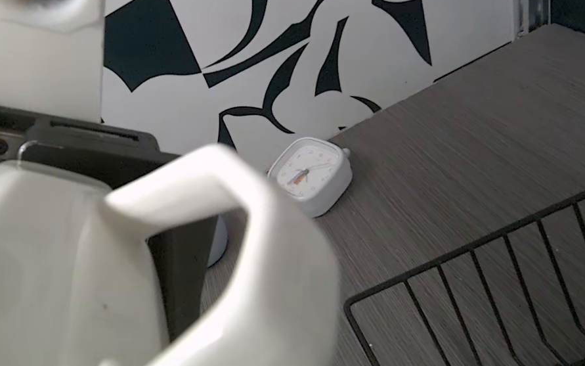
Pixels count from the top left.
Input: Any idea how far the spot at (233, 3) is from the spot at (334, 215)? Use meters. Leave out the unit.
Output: 0.30
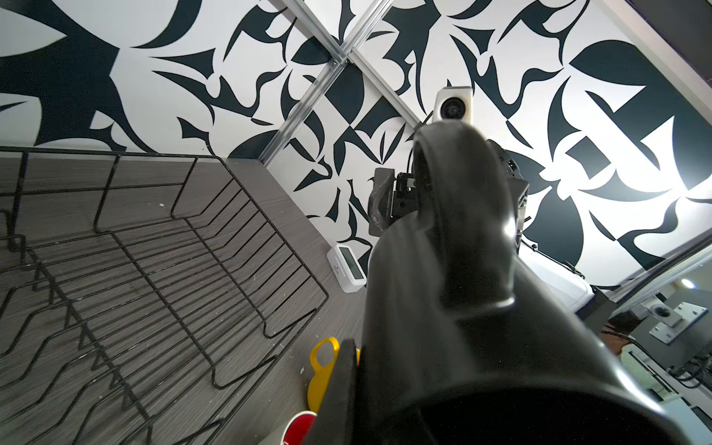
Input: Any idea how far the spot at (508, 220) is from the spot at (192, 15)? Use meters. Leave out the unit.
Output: 0.58
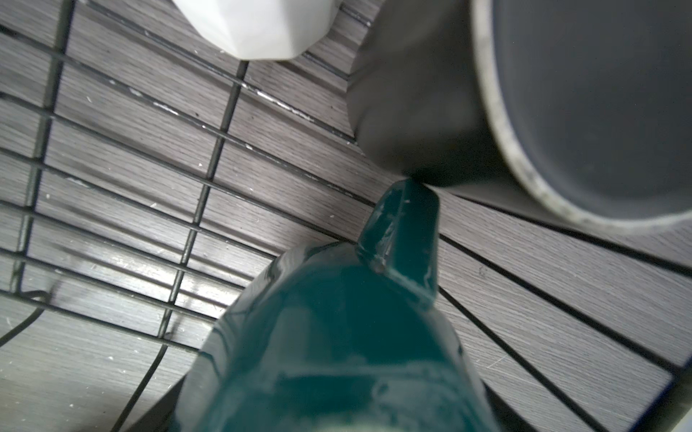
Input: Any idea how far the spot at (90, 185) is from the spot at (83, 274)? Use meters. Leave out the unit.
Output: 0.06
